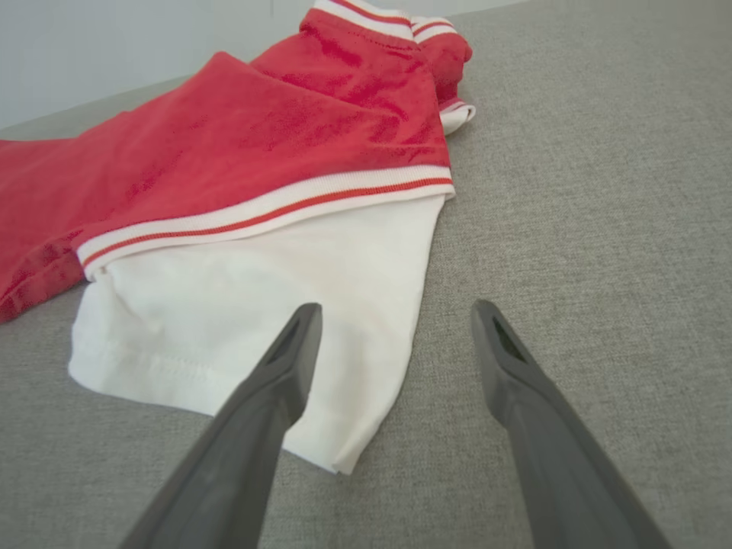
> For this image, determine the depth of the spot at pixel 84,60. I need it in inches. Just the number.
22.7
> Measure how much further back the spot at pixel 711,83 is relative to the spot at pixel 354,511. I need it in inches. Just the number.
2.8
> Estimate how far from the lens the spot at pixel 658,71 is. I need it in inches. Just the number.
8.1
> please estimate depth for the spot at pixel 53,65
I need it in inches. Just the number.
23.0
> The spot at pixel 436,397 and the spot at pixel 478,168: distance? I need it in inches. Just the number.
4.5
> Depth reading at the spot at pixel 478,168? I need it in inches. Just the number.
7.3
